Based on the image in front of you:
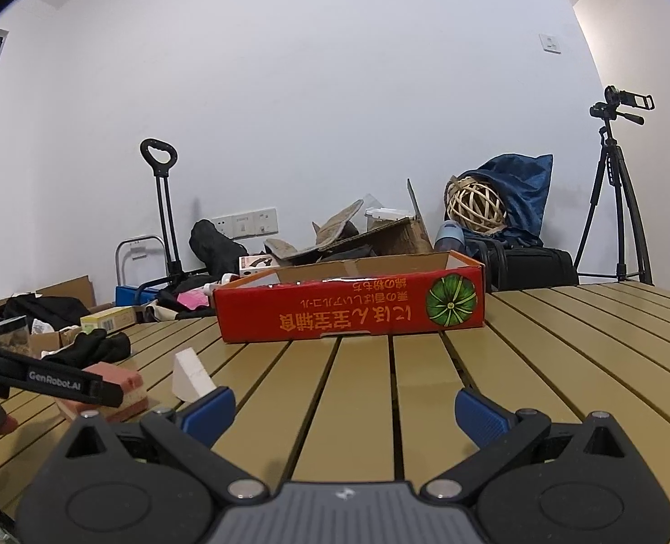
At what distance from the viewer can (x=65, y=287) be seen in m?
1.22

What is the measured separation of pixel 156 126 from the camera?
1.17 metres

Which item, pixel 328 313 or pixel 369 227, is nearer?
pixel 328 313

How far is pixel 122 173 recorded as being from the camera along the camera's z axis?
1.21m

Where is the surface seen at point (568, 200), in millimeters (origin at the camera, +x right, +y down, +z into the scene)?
(853, -291, 1011)

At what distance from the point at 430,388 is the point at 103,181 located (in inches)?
62.30

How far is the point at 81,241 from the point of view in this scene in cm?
126.1

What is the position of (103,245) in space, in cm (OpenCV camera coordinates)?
(-103.3, -14.8, 124.8)

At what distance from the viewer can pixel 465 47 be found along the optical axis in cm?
99.9

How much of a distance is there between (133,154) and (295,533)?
154.0 cm

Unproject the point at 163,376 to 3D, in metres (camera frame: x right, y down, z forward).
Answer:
(-0.184, 0.106, 0.313)

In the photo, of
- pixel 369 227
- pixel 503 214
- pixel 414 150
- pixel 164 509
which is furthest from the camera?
pixel 414 150

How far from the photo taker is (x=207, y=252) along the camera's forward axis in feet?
3.47

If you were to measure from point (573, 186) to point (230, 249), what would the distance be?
124.9 centimetres

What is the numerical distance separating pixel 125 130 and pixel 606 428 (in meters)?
1.66

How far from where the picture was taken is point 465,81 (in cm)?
101.6

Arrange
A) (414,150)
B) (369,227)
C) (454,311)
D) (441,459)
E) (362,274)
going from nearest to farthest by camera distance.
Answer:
(441,459), (454,311), (362,274), (369,227), (414,150)

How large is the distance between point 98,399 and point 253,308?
241mm

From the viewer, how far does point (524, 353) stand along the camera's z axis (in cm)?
25.9

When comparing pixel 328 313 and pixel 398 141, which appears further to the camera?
pixel 398 141

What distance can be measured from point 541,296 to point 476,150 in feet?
2.52

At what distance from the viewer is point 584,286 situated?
0.48 metres

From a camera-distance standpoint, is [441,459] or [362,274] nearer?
[441,459]
